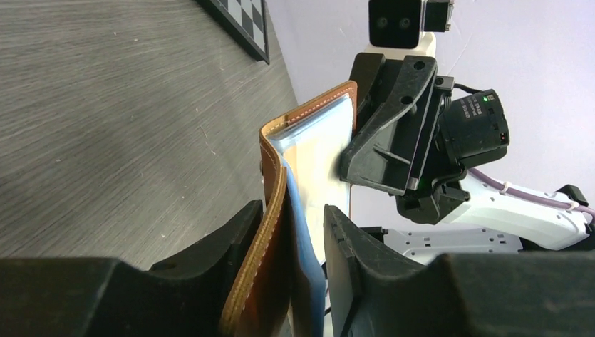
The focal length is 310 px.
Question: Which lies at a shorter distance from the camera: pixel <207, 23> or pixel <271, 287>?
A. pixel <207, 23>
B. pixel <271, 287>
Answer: B

